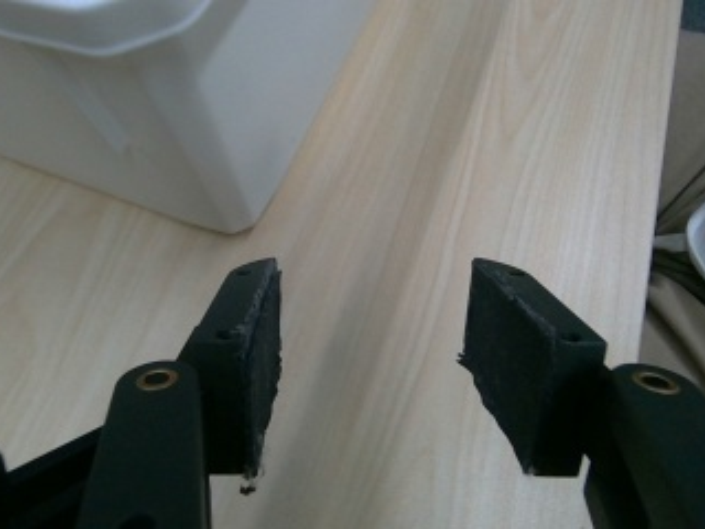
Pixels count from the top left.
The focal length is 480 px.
Find the distance between the bin at (139, 122) and the camera. A rough figure will do. Use a full sentence. Answer: The bin at (139, 122) lies at roughly 13 cm from the camera.
Looking at this photo, is the point at (349, 67) or the point at (591, 428) farther from where the picture was taken? Use a full sentence. Answer: Of the point at (349, 67) and the point at (591, 428), the one farther from the camera is the point at (349, 67).
How far off is the point at (212, 366) from whoever took this picture? A rough figure will do. Use a full sentence. Answer: The point at (212, 366) has a depth from the camera of 7 cm.
Estimate the distance between the camera and the point at (395, 298). A rough figure will do. Use a full sentence. Answer: The estimated depth of the point at (395, 298) from the camera is 20 cm.
